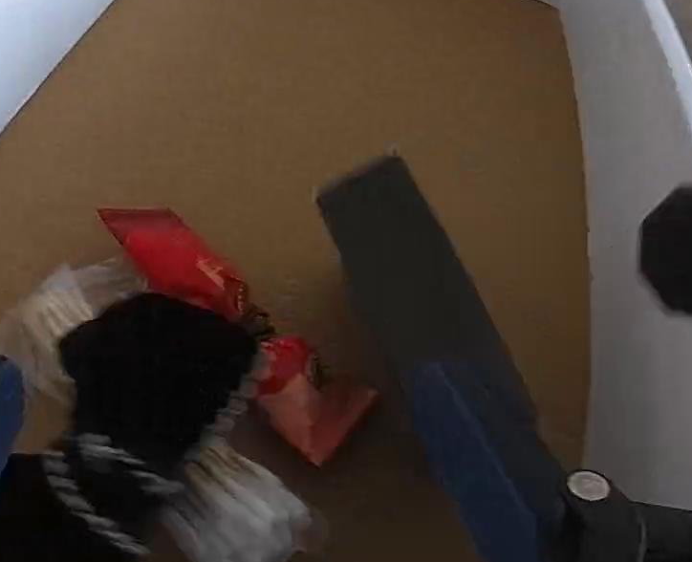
What depth would a depth sensor at the camera report for the spot @ 413,271 (millimeters)? Answer: 164 mm
From where this photo was taken, how far away is the black cloth @ 136,405 (millimeters)? Answer: 134 mm
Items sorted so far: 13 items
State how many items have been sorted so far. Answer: So far, 13 items have been sorted.
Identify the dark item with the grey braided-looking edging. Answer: A piece of black fabric
Where along the depth axis is the spot @ 308,396, counting from the camera (millimeters)? Answer: 183 mm
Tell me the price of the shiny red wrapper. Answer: Can't tell from the photo.
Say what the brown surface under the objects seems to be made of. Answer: It seems to be made of cardboard.
